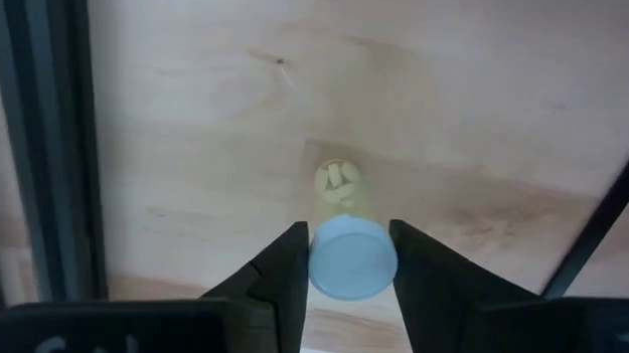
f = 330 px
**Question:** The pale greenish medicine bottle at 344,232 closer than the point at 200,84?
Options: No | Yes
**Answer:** Yes

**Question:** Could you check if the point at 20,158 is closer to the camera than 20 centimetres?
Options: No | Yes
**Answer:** Yes

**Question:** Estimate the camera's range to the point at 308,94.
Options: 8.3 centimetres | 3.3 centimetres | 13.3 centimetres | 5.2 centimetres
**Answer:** 13.3 centimetres

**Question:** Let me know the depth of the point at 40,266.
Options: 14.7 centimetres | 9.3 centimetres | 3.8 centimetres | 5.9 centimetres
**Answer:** 14.7 centimetres

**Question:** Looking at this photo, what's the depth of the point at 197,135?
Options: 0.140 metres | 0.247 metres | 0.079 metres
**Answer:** 0.140 metres

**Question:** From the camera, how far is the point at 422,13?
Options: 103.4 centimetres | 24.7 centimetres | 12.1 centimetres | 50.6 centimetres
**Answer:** 12.1 centimetres

